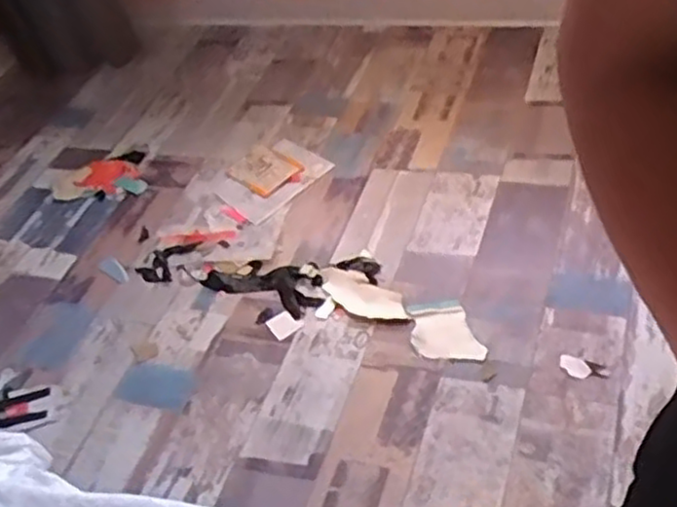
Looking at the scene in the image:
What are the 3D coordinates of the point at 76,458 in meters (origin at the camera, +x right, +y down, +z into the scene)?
(-0.503, 0.396, 1.454)

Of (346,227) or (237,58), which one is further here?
(237,58)

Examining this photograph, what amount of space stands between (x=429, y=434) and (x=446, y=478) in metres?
0.093

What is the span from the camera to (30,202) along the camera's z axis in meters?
2.008

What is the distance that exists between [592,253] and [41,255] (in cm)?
131.7

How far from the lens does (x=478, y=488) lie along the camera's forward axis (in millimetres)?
1286

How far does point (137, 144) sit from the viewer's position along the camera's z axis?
2.135 m

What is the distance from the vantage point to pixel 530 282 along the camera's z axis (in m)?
1.574

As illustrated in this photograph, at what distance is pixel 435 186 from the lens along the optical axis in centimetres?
184.8

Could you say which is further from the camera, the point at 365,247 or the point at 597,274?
the point at 365,247

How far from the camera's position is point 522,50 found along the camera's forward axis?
2.142 m

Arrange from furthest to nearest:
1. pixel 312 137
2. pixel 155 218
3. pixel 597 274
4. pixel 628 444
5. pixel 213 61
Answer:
1. pixel 213 61
2. pixel 312 137
3. pixel 155 218
4. pixel 597 274
5. pixel 628 444

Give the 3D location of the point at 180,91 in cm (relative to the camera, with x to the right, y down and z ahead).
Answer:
(-47.2, -48.6, 225.9)

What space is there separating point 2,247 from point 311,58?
1.027m

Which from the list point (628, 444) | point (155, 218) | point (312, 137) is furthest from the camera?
point (312, 137)

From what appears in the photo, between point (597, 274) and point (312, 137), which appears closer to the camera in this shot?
point (597, 274)

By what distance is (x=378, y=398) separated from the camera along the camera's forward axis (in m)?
1.461

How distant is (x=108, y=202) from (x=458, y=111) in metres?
0.963

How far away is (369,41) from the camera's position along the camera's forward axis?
2.346 m

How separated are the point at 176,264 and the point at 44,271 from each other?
1.090ft

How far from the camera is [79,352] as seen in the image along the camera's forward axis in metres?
1.658

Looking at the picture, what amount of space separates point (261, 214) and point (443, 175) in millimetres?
471

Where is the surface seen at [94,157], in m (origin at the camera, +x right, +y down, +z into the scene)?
(-0.676, -0.269, 2.108)
